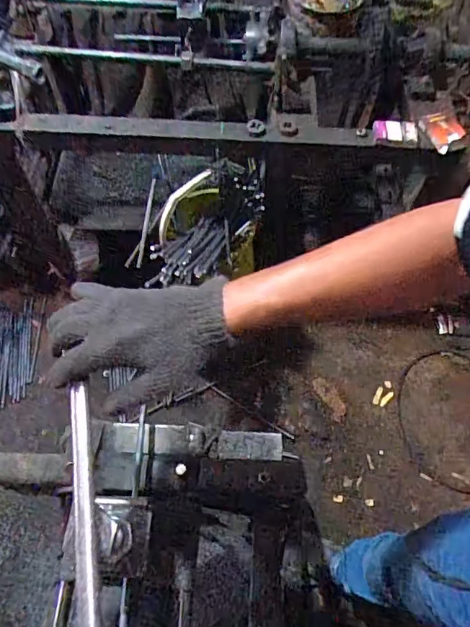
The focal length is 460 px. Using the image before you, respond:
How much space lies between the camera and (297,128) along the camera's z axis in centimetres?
93.9

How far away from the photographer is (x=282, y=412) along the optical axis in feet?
4.321

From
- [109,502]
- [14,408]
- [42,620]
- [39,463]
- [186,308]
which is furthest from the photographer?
[14,408]

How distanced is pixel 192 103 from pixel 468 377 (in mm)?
1157

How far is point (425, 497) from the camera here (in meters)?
1.265

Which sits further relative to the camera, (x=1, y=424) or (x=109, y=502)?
(x=1, y=424)

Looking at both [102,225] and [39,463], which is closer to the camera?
[39,463]

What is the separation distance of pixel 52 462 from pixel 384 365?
112.5 centimetres

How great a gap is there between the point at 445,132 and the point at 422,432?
2.737ft

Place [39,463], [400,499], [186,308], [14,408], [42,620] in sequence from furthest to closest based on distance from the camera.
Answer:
[14,408] → [400,499] → [42,620] → [39,463] → [186,308]

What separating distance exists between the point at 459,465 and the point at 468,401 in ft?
0.651

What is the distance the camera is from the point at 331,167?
3.360ft

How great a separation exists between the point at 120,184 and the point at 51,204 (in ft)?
0.673

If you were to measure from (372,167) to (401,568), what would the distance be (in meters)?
0.806

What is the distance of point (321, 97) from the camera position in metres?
1.116

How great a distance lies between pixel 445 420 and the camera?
135.6cm

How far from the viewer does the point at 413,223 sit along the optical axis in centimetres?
37.2

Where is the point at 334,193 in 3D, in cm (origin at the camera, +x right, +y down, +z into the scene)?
(24.6, -29.5, 113.0)

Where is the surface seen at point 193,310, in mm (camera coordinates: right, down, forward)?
(-37, -3, 406)

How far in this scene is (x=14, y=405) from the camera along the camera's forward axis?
1.397 metres

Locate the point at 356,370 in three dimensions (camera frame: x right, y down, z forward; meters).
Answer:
(0.392, 0.182, 1.480)

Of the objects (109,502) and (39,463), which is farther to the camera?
(39,463)

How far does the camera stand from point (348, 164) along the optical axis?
101.3 centimetres
